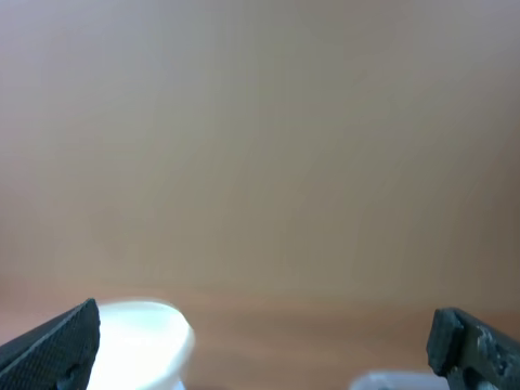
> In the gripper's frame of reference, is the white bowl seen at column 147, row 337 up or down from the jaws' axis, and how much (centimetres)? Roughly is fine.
It's 27 cm down.
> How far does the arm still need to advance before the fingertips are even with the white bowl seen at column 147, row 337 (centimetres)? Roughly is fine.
25 cm in the pointing direction.
